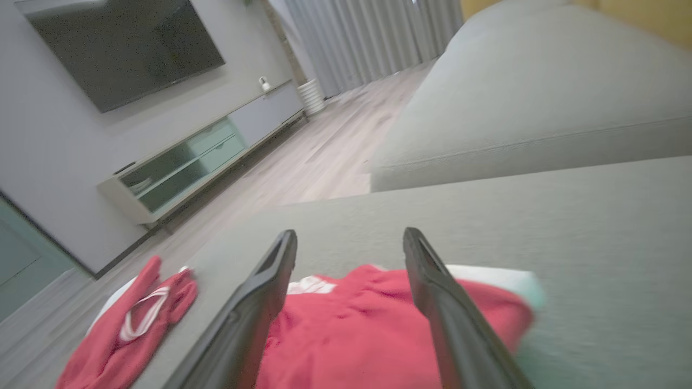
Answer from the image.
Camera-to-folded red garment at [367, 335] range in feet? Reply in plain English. Somewhere near 0.4 feet.
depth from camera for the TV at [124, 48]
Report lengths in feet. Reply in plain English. It's roughly 6.2 feet from the lens.
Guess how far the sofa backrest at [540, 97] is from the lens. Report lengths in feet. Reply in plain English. Roughly 1.4 feet from the viewpoint.
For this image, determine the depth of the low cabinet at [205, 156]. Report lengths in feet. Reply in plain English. Close to 7.0 feet.
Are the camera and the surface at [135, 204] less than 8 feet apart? Yes
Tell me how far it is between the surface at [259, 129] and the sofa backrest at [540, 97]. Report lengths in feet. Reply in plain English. Just about 8.3 feet.
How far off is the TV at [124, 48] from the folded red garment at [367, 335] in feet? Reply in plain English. ~9.0 feet
